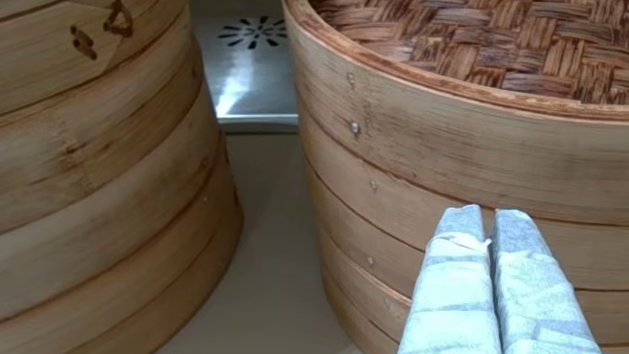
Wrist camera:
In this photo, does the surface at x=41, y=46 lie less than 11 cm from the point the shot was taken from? no
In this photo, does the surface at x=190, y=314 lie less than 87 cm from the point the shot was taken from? yes
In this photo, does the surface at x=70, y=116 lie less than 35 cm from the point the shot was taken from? yes
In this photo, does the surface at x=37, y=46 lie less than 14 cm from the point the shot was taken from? no
